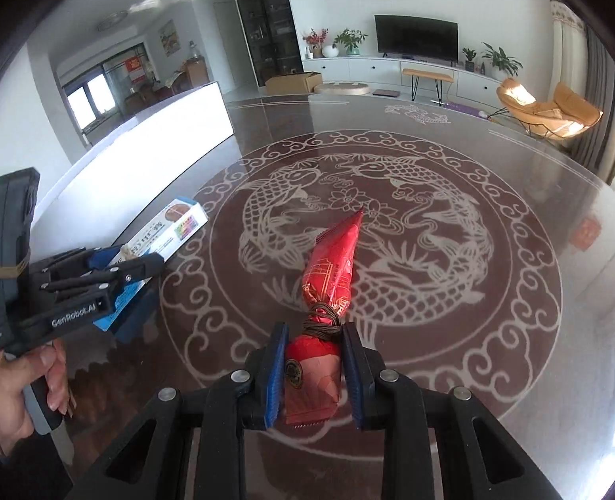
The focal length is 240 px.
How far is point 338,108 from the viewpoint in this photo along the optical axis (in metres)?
0.36

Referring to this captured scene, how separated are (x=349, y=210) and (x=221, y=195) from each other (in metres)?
0.13

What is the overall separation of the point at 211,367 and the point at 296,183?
0.17m

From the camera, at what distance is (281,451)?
87mm

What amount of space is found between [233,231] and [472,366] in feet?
0.63

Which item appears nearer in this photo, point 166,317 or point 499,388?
point 499,388

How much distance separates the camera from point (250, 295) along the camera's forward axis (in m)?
0.15

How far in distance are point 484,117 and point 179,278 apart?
87.94 inches

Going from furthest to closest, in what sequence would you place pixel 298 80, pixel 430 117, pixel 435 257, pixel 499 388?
pixel 298 80
pixel 430 117
pixel 435 257
pixel 499 388

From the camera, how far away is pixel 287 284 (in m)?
0.15

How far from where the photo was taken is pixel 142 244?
0.557 ft

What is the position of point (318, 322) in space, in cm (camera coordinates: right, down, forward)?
(0.5, 3.1, 10.3)

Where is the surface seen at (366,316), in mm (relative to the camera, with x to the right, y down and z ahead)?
(33, 37, 129)

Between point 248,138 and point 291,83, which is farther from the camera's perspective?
point 291,83

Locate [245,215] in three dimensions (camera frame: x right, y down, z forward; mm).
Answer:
(-53, -30, 204)

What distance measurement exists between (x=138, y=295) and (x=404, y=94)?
2.73 meters

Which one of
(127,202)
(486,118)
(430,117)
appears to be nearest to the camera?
(127,202)

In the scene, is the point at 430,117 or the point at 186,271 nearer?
the point at 186,271

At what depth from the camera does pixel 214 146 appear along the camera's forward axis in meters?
0.33

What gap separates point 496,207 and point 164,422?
0.26 metres

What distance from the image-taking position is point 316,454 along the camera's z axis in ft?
0.28

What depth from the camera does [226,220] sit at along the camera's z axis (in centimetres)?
20.5

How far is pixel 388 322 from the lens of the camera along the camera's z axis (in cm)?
12.4
